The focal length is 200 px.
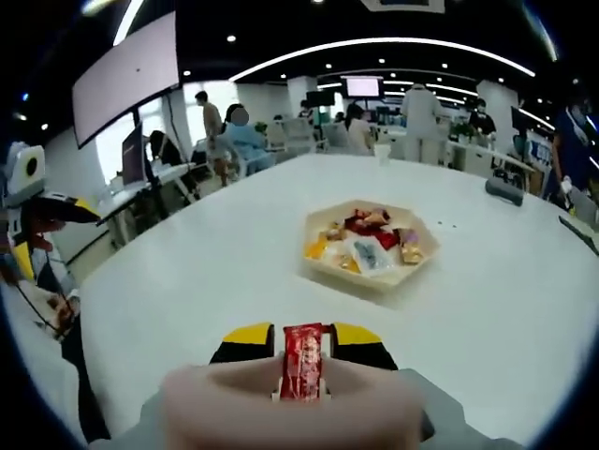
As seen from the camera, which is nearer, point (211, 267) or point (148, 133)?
point (211, 267)

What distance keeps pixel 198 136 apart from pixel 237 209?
4767 mm

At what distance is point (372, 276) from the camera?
8.80 inches

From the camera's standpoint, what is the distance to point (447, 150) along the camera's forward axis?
1.878m

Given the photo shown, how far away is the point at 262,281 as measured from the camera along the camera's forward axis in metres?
0.260

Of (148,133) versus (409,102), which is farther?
(148,133)

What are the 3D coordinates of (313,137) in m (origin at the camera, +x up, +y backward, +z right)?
(1.159, -2.229, 0.123)

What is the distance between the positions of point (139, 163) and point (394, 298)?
0.826 metres

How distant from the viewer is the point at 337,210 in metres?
0.358

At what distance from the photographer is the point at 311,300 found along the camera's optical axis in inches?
8.84

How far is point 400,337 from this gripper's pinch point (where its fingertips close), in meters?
0.108

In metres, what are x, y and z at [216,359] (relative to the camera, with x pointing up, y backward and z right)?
(-0.052, -0.063, -0.035)

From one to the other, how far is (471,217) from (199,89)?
5.597 meters

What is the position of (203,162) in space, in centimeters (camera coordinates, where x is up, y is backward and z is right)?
(84.6, -209.1, -120.8)

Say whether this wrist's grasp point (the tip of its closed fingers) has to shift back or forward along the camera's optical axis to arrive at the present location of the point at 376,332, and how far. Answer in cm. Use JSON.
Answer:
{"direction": "forward", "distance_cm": 4.8}

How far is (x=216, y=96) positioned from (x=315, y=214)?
5525 mm

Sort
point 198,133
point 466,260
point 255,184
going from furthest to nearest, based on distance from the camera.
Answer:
point 198,133
point 255,184
point 466,260

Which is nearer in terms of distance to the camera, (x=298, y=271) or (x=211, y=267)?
(x=298, y=271)

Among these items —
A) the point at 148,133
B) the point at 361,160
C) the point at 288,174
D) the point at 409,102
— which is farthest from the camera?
the point at 148,133

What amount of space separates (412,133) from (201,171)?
2.458m

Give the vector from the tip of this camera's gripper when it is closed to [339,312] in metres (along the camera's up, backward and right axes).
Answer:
(-0.034, -0.078, 0.029)

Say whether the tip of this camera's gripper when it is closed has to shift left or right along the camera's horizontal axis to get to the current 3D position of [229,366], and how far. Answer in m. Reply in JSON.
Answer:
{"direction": "left", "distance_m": 0.038}

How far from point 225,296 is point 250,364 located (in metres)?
0.198

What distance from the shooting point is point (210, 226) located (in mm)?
423

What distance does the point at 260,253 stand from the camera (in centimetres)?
31.6

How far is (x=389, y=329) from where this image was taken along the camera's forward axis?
17.5 cm

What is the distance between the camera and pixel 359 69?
4.045 meters
